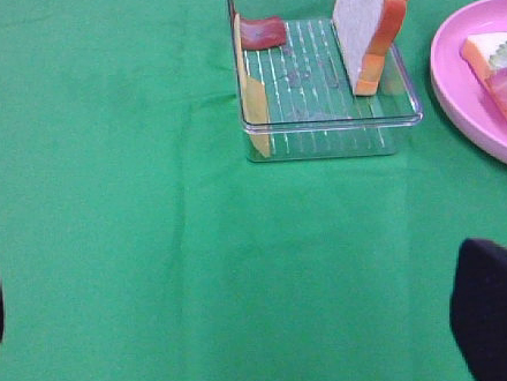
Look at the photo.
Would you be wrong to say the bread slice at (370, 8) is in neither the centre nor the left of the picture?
no
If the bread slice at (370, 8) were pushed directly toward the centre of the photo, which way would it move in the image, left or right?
left
